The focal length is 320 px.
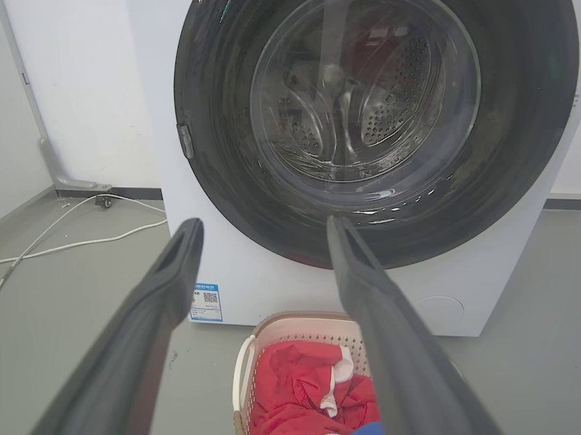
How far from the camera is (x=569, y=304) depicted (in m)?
0.77

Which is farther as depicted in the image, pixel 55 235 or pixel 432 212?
pixel 55 235

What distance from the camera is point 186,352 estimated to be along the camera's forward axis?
25.75 inches

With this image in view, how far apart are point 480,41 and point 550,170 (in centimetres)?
23.2

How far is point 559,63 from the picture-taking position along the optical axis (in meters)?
0.34

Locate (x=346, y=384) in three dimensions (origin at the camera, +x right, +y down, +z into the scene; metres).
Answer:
(0.091, 0.274, 0.526)

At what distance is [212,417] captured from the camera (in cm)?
54.7

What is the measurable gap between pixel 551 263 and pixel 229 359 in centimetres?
91.5

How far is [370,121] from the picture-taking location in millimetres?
481

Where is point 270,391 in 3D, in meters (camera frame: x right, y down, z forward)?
(-0.031, 0.263, 0.480)

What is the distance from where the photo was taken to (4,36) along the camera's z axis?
88.3 cm

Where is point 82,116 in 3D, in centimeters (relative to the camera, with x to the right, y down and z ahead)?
(-72.6, -35.1, 104.2)

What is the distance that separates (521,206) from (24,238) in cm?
133.5

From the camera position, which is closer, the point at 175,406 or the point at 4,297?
the point at 175,406

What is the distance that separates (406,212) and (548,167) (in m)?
0.21

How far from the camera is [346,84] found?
1.471 ft

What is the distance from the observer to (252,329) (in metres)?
0.70

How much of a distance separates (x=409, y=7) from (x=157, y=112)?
0.36 m

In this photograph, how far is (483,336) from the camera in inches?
27.43

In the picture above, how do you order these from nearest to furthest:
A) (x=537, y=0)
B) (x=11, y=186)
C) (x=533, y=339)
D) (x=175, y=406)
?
(x=537, y=0) < (x=175, y=406) < (x=533, y=339) < (x=11, y=186)

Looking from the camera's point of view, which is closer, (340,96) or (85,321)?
(340,96)

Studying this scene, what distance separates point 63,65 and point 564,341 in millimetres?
1557

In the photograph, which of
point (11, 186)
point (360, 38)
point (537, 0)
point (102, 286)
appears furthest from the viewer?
point (11, 186)
